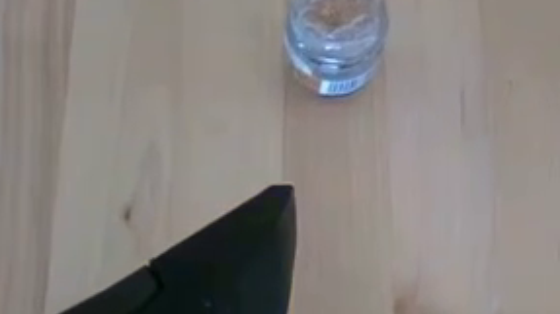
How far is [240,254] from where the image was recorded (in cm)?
8.1

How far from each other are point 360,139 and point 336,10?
6.9 centimetres

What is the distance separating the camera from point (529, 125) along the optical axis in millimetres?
284

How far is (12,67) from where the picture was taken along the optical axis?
0.30m

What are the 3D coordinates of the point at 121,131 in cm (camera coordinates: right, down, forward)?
(-6.7, -1.2, 28.9)

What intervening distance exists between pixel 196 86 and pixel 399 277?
0.404 ft

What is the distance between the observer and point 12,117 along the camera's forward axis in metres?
0.29

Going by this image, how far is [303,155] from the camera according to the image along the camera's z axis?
0.28 metres

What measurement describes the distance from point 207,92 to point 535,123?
0.500ft

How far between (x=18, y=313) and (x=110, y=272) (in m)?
0.04

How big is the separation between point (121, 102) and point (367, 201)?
0.382ft

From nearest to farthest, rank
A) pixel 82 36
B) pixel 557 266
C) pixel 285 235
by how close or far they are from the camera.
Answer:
pixel 285 235, pixel 557 266, pixel 82 36

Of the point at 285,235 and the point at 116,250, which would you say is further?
the point at 116,250

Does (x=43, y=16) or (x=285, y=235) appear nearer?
(x=285, y=235)

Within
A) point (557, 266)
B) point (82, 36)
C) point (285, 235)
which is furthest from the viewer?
point (82, 36)

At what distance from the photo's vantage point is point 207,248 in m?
0.08

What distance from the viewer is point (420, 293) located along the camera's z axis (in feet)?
0.89

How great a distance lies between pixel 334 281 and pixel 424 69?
105 millimetres

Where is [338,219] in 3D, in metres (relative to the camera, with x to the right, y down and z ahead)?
(0.026, 0.027, 0.279)

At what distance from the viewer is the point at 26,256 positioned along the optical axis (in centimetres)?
28.0

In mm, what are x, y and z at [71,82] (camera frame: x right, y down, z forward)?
(-90, -33, 294)

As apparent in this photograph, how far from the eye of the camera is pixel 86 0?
0.30 metres

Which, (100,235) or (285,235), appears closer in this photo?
(285,235)
